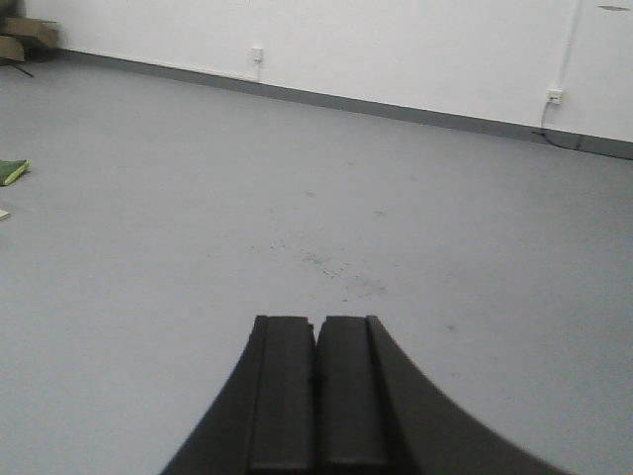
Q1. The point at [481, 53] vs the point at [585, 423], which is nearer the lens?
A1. The point at [585, 423] sits closer.

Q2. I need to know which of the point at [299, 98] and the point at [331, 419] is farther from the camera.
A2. The point at [299, 98], I'd say.

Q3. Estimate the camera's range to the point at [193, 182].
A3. Estimated at 7.7ft.

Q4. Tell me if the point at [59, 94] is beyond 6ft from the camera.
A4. Yes.

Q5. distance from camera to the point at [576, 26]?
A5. About 9.1ft from the camera.

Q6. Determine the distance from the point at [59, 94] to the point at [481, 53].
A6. I get 9.7ft.

